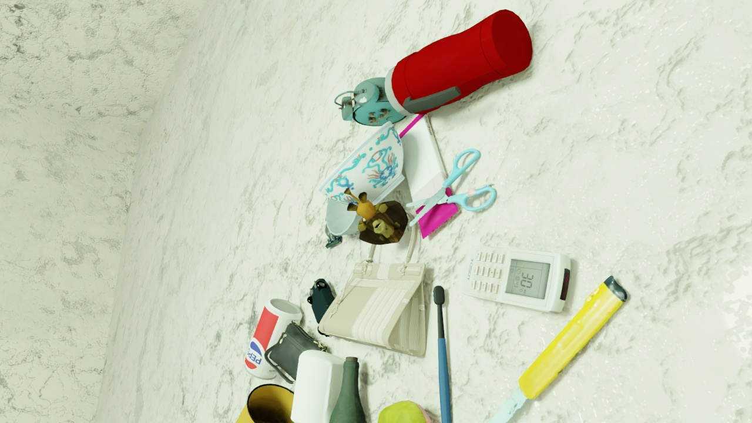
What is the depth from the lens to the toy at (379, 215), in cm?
73.4
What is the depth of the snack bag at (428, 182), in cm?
76.6
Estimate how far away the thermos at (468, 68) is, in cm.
70.8
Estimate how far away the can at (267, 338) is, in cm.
97.6
